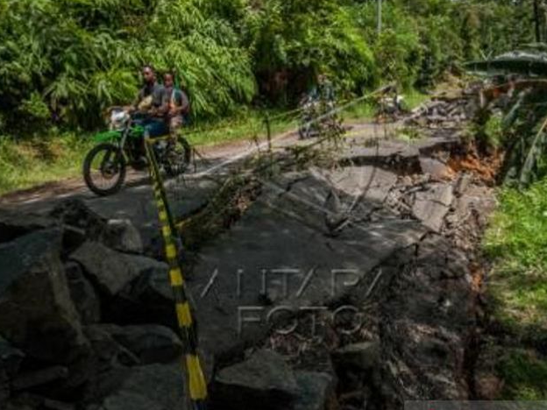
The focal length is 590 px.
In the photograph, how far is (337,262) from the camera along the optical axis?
5631 mm

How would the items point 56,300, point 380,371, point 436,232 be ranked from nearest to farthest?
1. point 56,300
2. point 380,371
3. point 436,232

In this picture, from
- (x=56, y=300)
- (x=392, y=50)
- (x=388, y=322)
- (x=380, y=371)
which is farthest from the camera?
(x=392, y=50)

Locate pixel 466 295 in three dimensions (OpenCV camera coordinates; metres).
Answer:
(1.86, 0.87, 5.62)

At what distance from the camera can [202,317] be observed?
14.7 feet

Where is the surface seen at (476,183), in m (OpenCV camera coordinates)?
(3.49, -0.37, 10.07)

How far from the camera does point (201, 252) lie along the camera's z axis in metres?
5.50

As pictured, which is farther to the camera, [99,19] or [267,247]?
[99,19]

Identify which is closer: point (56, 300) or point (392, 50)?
point (56, 300)

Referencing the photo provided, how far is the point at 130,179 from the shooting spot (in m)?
8.87

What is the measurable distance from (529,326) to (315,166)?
4.40 metres

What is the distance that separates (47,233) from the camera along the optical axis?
3577mm

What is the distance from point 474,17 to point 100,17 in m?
30.5

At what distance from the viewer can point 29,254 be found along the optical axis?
128 inches

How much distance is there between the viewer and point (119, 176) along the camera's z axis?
25.9ft

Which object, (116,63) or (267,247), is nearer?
(267,247)

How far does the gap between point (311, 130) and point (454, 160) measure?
301 centimetres

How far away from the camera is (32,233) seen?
364 centimetres

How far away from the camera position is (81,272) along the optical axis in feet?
12.9

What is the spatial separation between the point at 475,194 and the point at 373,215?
308cm

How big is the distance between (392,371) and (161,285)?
1.75 metres

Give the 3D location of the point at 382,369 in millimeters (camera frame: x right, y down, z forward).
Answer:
(773, 1164, 4164)

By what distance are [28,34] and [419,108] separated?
11638 millimetres
